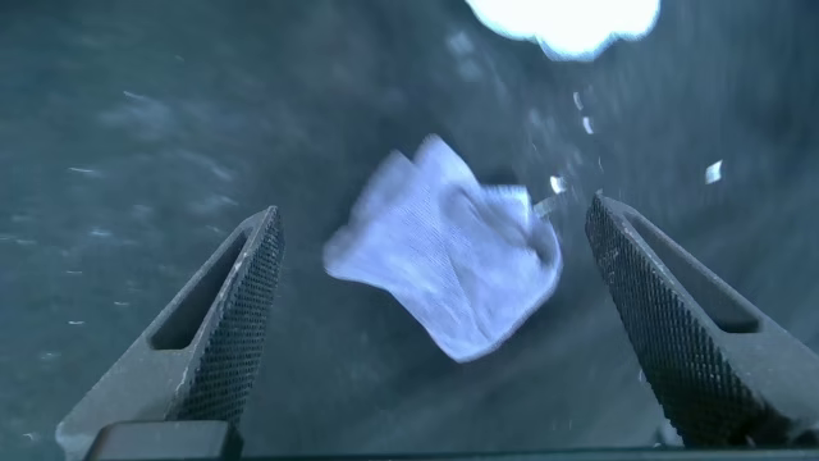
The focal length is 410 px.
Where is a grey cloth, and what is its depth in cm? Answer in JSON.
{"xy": [444, 241], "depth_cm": 20.5}
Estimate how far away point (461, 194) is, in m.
0.220
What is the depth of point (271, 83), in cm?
21.5
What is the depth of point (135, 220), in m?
0.205
